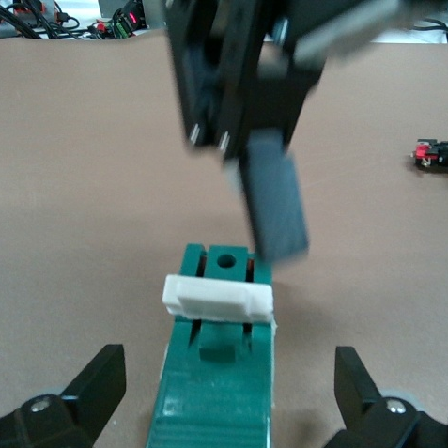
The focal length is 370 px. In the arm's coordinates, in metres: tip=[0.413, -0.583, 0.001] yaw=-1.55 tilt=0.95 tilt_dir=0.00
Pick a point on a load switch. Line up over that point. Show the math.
Load switch: pixel (217, 386)
Where the gripper would land: (229, 367)
Error right in the picture: about -0.003 m
Error up in the picture: about -0.018 m
Picture right, in the arm's axes = (cos(yaw), sin(yaw)) = (cos(-1.55), sin(-1.55)) = (0.021, -1.000)
Picture up, in the arm's axes = (-sin(yaw), cos(yaw)) = (1.000, 0.021)
Move = error right * picture right + error up * picture up = -0.003 * (0.021, -1.000) + (-0.018) * (1.000, 0.021) = (-0.018, 0.003) m
Goal = tip + move = (0.413, -0.583) + (-0.018, 0.003) = (0.395, -0.580) m
Distance to move = sqrt((-0.018)^2 + 0.003^2) = 0.018 m
Lined up to begin with (within 0.02 m)? 0.018 < 0.02, so yes
